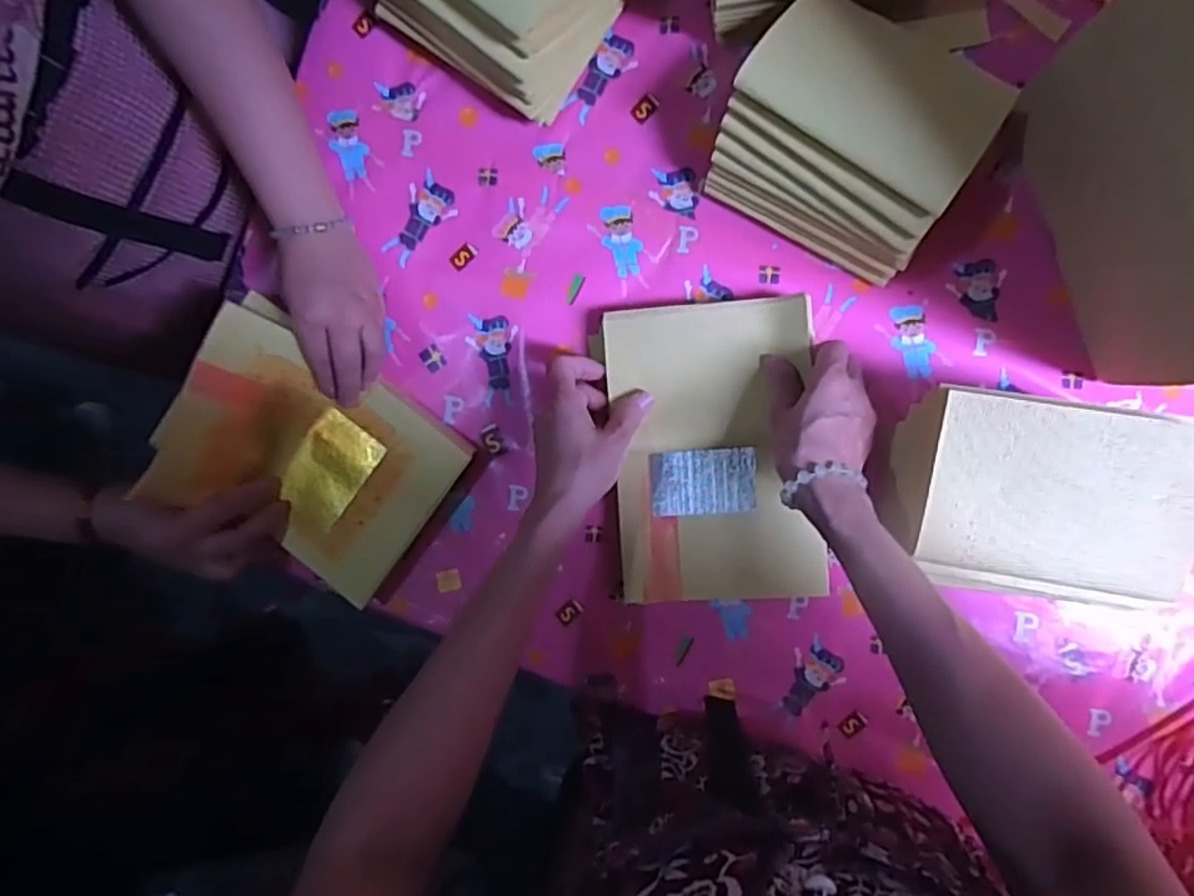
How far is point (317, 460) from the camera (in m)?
0.50
